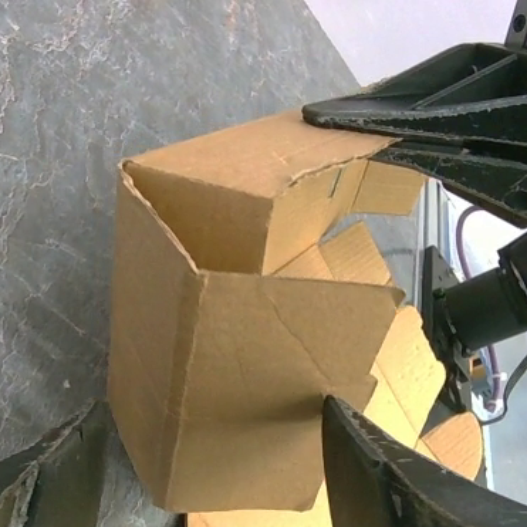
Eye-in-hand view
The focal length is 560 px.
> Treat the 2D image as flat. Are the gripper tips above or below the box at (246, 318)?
In the 2D image, the gripper tips are below the box at (246, 318).
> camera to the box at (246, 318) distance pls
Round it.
The box at (246, 318) has a depth from the camera of 13 centimetres.
